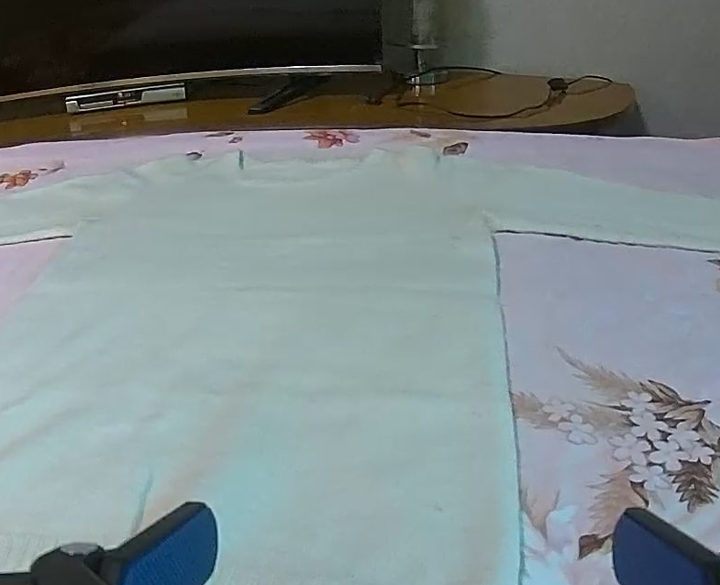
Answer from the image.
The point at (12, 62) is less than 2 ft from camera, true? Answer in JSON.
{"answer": false}
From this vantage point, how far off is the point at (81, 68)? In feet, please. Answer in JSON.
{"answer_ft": 4.1}
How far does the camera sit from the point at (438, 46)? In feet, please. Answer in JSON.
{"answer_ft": 4.4}
